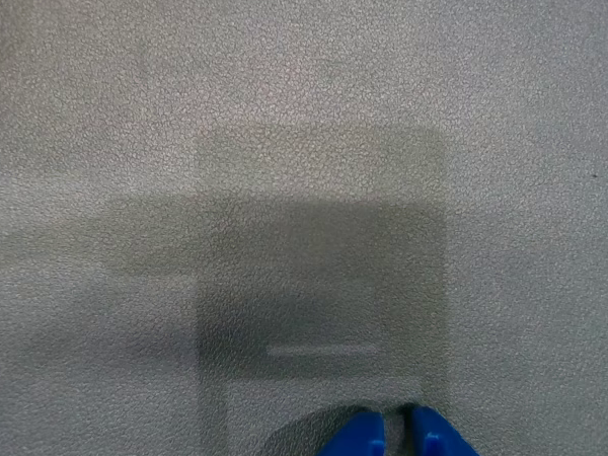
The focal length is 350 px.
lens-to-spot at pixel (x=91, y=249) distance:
82 millimetres
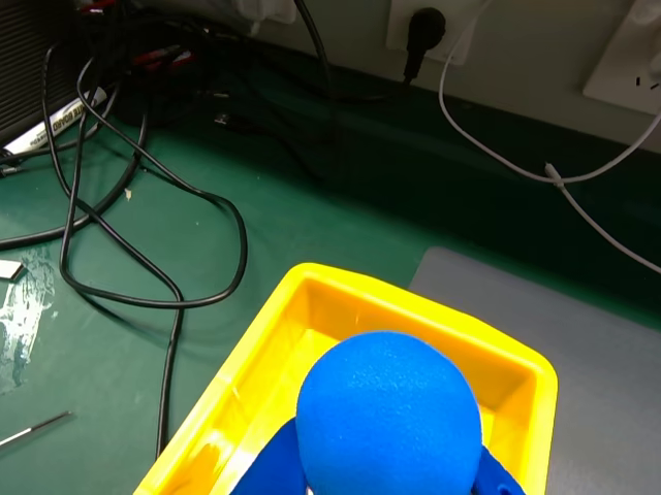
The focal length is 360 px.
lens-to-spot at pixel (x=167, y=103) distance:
409 millimetres
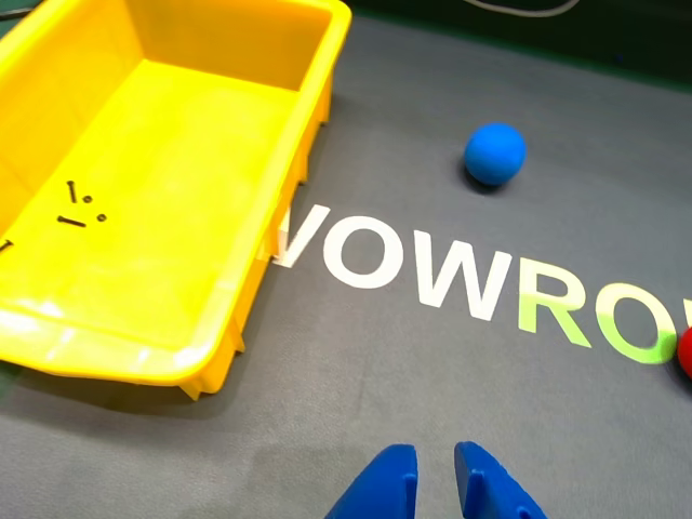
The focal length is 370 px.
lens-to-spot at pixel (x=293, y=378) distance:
159 millimetres
